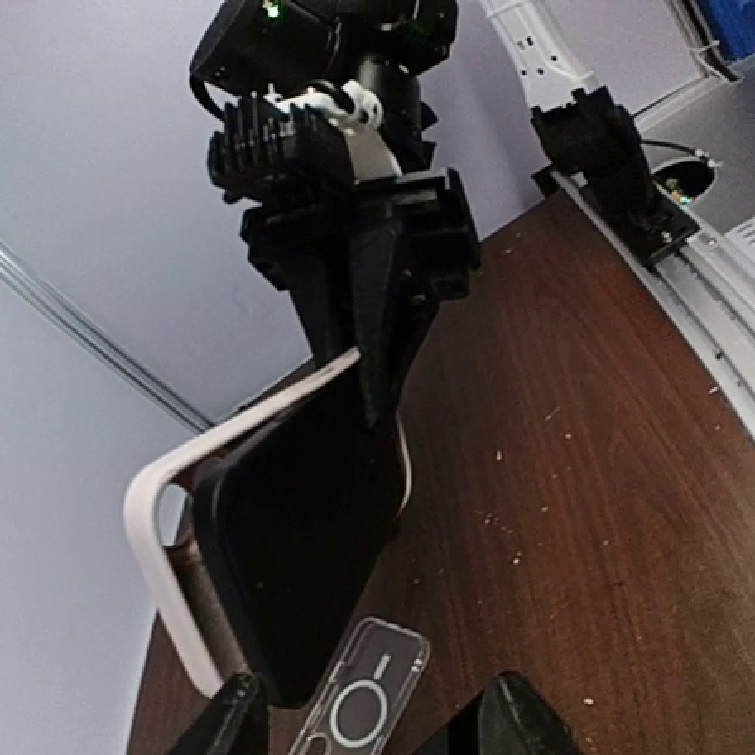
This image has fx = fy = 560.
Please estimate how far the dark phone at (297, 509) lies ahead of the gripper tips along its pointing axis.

About 68 mm.

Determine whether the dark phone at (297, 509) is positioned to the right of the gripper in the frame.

no

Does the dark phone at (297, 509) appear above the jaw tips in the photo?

Yes.

